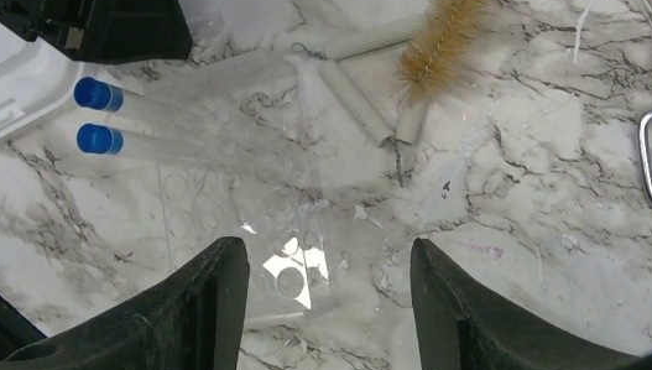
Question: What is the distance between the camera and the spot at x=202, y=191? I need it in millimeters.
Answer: 312 mm.

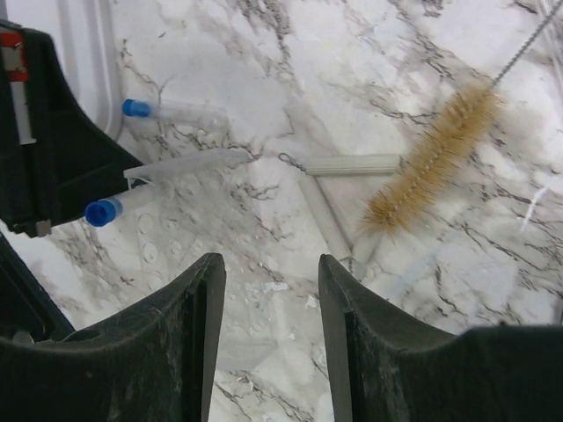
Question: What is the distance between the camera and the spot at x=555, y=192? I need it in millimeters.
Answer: 190 mm.

